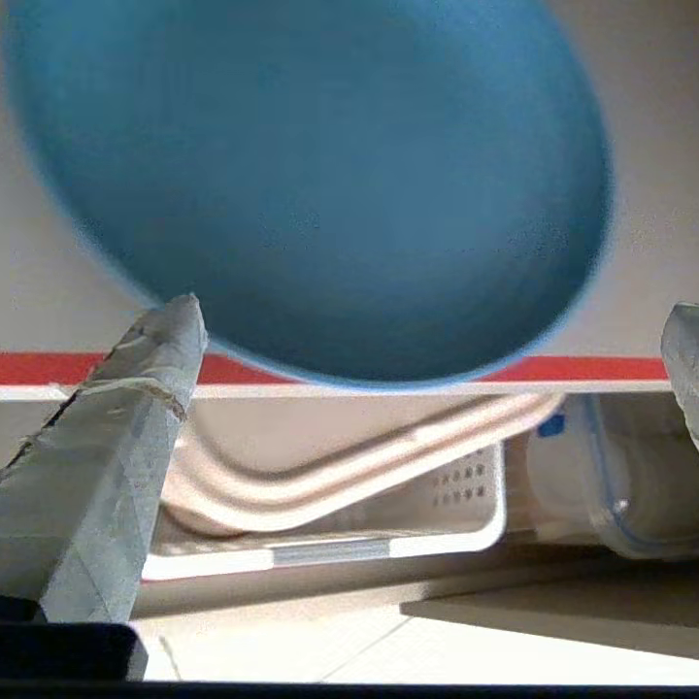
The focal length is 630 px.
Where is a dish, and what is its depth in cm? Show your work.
Position in the image: (304, 183)
Endpoints: (52, 195), (612, 195)
Span in the image = 612 - 52 = 560 px
True span: about 18.2 cm
Distance = focal length * true span / span in the image = 630 * 18.2 / 560 = 20.5 cm
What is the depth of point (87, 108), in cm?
18.2
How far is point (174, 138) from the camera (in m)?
0.199
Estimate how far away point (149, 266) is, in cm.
17.7
